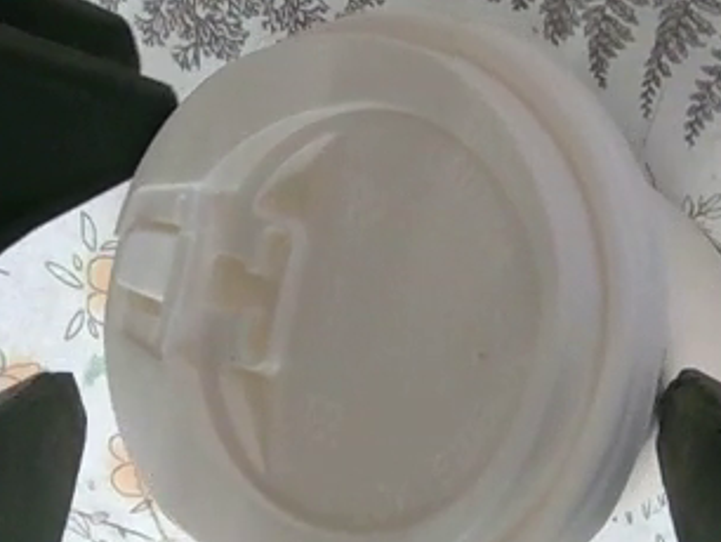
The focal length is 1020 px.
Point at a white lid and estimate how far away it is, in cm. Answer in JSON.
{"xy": [385, 340], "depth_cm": 13.3}
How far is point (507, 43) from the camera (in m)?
0.136
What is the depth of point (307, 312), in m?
0.138
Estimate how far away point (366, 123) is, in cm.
13.4
